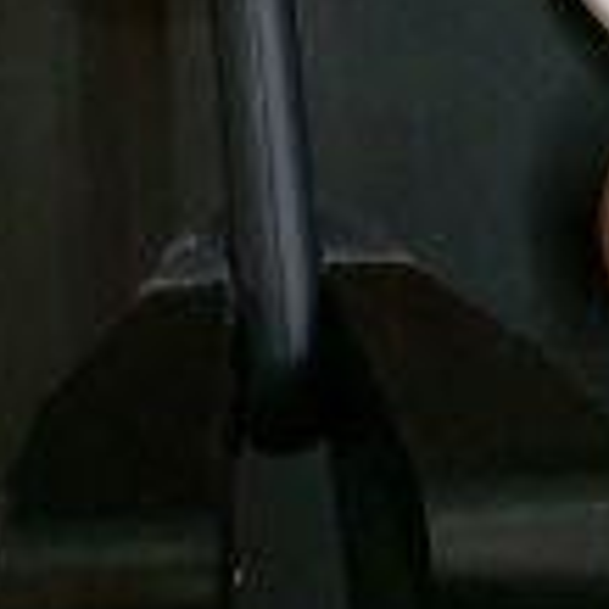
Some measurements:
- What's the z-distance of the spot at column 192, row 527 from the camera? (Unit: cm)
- 7.5 centimeters
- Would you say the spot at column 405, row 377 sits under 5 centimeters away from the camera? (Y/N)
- N
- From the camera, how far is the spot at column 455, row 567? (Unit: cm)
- 7.6 centimeters
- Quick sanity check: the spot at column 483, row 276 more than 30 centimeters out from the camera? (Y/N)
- N
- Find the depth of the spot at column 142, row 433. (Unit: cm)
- 8.4 centimeters
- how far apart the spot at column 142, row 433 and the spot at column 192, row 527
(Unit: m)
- 0.012 meters
